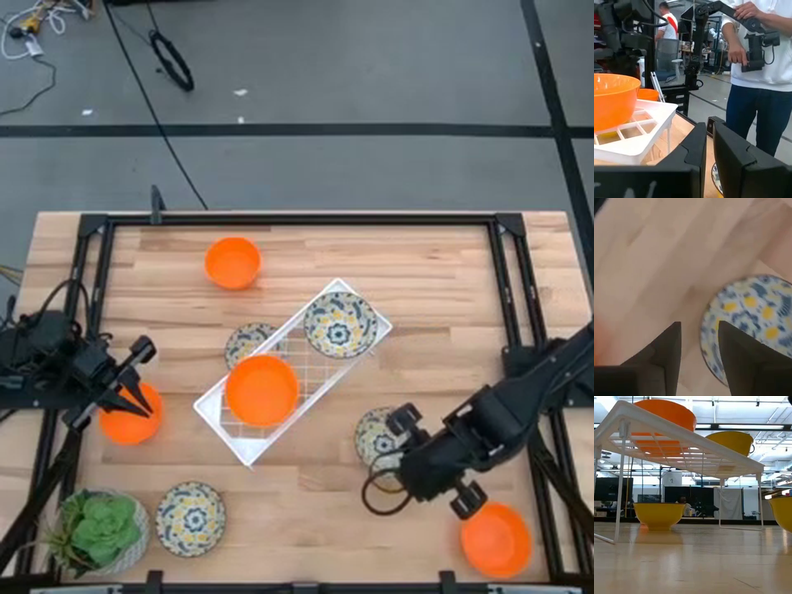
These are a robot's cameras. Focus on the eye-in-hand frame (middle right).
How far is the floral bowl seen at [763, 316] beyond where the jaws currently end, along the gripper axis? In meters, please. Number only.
0.101

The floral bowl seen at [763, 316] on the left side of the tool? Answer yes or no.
no

